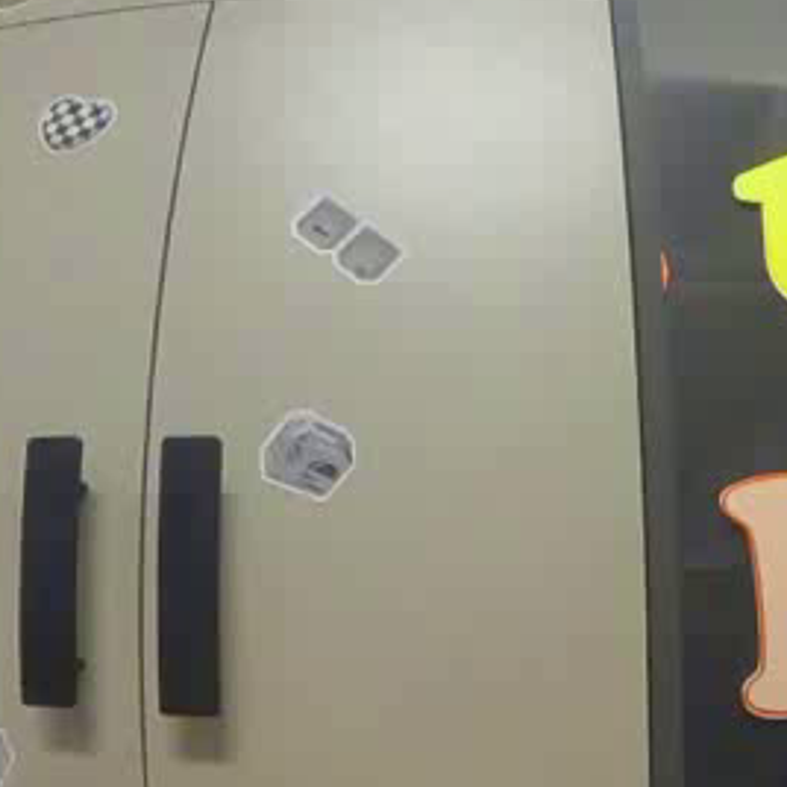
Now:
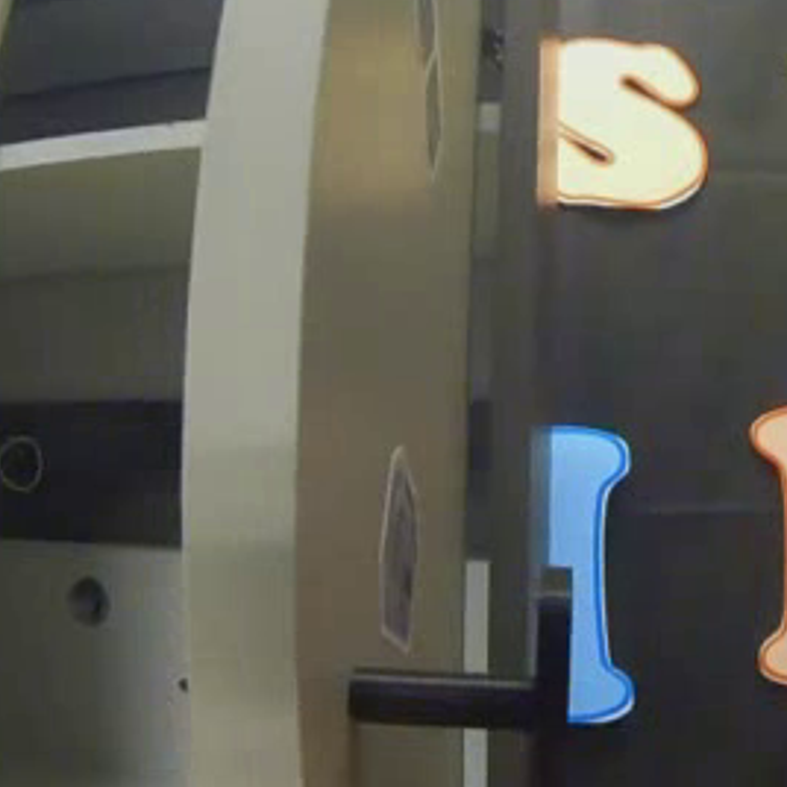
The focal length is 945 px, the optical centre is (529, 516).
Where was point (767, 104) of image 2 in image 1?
[713, 223]
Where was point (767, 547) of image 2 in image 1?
[742, 599]
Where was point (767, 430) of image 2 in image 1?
[733, 498]
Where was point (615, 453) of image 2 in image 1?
hidden
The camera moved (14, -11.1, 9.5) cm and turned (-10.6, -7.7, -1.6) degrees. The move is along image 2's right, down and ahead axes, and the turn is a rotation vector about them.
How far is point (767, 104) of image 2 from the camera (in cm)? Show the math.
In image 1: (713, 223)
Lens distortion: too large to triangulate
Estimated depth ≈ 92.5 cm
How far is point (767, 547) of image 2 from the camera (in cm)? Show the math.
In image 1: (742, 599)
Lens distortion: too large to triangulate
Estimated depth ≈ 91.4 cm
